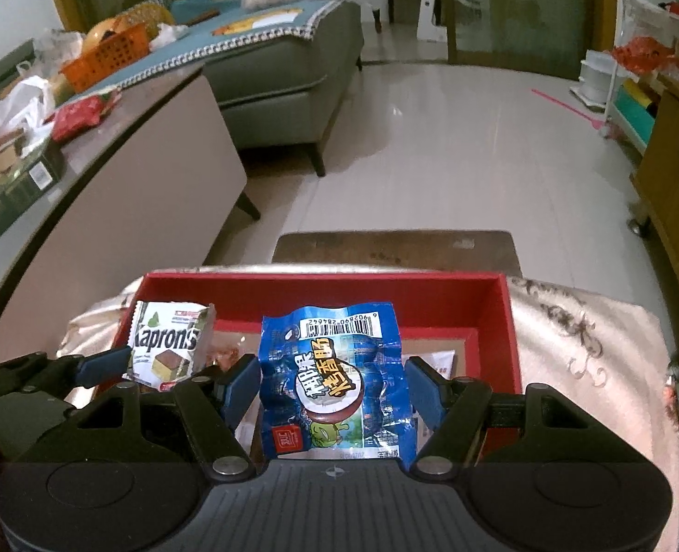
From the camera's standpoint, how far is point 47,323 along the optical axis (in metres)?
0.29

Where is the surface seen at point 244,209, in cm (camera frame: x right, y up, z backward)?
(-21.9, 15.4, -77.2)

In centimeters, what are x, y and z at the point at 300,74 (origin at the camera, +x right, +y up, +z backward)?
(-7.9, 41.6, -62.5)

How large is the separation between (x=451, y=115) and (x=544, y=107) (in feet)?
1.33

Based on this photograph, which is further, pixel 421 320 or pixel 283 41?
pixel 283 41

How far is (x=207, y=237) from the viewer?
0.61 metres

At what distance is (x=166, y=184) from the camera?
0.48m

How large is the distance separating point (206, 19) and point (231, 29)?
0.83m

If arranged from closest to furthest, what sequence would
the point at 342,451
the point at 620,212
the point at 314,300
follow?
1. the point at 342,451
2. the point at 314,300
3. the point at 620,212

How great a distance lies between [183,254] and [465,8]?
1.60 metres

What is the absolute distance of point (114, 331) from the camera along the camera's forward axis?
1.025ft

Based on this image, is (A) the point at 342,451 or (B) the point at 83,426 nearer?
(B) the point at 83,426

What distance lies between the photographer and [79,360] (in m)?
0.15

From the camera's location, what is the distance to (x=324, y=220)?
2.566 ft

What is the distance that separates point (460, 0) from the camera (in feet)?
3.74

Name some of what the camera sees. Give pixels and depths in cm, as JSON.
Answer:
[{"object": "patterned cloth", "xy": [577, 353], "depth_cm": 23.1}, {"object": "blue packet", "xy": [335, 382], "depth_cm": 13.5}]

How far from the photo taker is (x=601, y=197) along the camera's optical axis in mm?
695

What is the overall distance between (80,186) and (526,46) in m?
1.75
